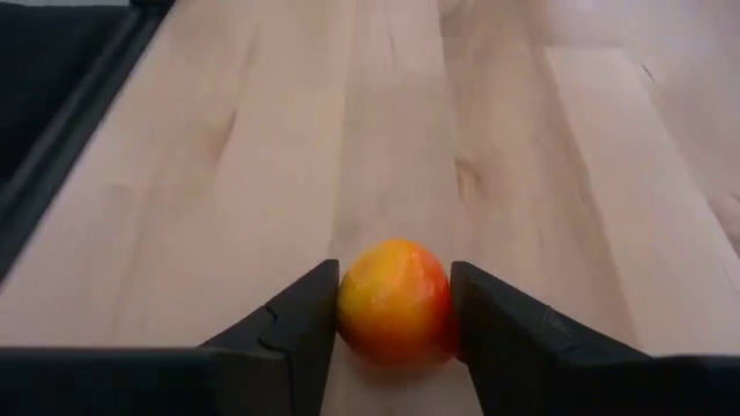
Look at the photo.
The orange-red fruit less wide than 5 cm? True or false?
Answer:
True
